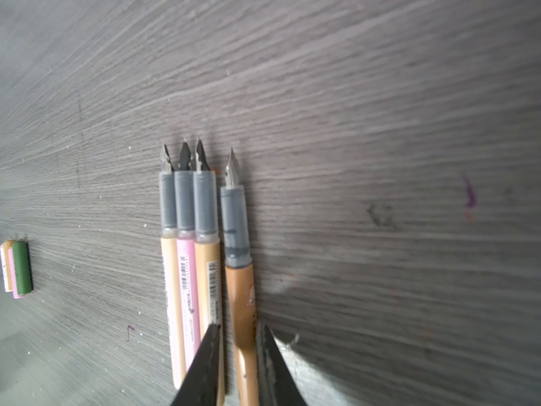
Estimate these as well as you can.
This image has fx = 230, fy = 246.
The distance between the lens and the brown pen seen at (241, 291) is 9.6 centimeters.
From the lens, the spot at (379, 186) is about 8.0 centimeters away.
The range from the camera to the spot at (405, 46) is 7.4 centimeters.
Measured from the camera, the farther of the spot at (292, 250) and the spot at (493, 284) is the spot at (292, 250).
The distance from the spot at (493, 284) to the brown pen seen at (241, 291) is 7.9 centimeters.
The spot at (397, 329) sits 8.1 centimeters from the camera.
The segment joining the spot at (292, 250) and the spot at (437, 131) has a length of 5.8 centimeters.
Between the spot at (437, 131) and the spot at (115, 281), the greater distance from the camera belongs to the spot at (115, 281).
